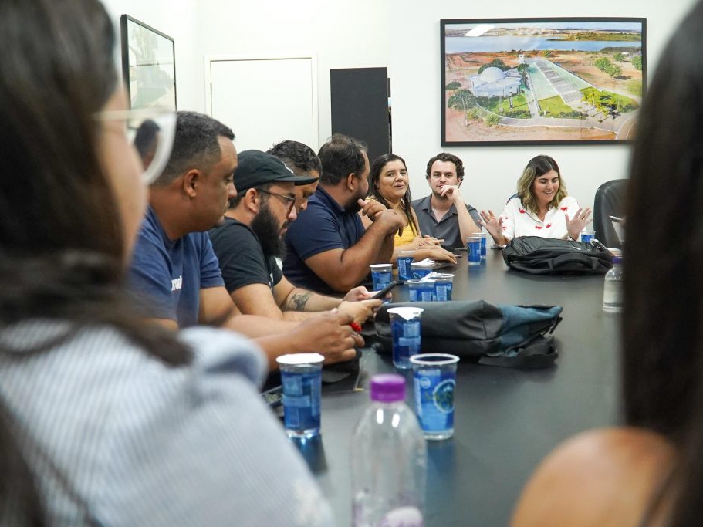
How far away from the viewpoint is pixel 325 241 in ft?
11.0

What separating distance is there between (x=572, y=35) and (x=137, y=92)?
3120 mm

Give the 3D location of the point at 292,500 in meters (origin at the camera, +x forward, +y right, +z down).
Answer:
(0.60, -0.04, 0.18)

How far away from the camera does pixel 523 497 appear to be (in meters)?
0.62

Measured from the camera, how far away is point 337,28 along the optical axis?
7.09m

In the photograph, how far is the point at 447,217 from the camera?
17.7 feet

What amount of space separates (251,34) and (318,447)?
6290 millimetres

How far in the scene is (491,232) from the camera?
5.24m

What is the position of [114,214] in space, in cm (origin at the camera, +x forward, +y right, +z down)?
(61, -18, -4)

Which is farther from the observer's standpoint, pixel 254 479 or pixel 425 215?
pixel 425 215

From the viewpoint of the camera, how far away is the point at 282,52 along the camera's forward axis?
280 inches

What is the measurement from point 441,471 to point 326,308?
5.59 ft

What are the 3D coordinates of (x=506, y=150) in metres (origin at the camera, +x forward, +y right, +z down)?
(5.83, 1.15, -0.84)

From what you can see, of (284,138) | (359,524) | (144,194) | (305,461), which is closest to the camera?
(144,194)

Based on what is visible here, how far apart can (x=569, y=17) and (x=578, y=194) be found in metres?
1.28

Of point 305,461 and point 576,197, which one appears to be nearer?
point 305,461

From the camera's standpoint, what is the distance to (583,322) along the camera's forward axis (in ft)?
8.01

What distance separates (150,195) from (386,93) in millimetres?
4293

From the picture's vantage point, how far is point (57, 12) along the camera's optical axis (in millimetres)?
570

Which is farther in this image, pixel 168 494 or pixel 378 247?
pixel 378 247

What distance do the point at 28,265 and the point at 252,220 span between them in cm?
229

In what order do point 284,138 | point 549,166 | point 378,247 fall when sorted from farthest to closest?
1. point 284,138
2. point 549,166
3. point 378,247

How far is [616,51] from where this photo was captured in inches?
226
